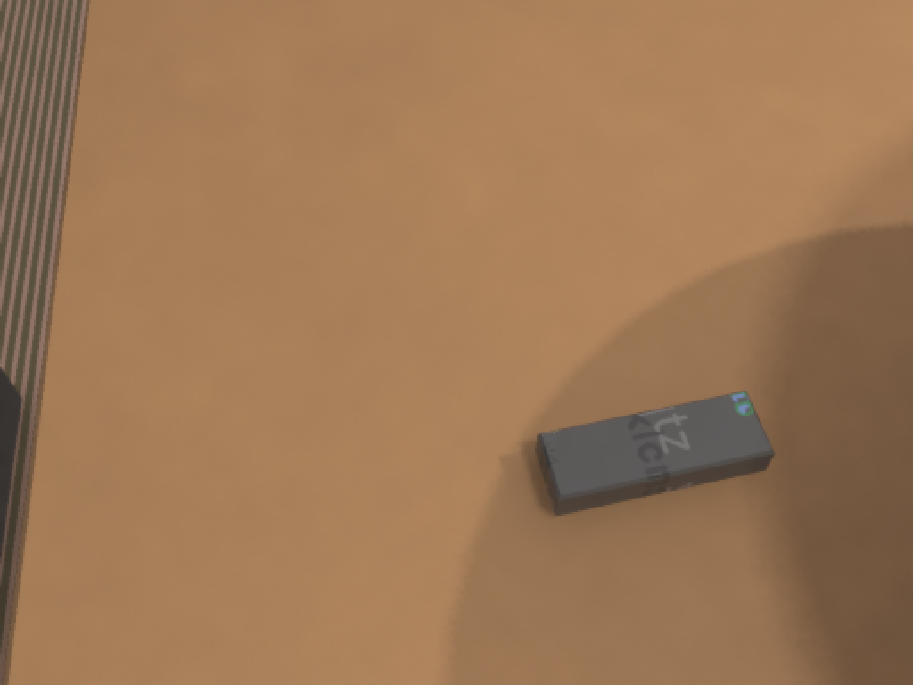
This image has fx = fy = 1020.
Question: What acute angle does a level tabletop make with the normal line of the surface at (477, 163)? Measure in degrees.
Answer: 90 degrees

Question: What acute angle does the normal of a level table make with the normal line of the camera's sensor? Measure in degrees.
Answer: 33 degrees

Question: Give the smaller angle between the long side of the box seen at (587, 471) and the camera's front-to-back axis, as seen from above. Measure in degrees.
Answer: 77 degrees

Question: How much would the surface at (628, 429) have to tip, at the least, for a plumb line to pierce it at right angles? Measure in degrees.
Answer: 0 degrees

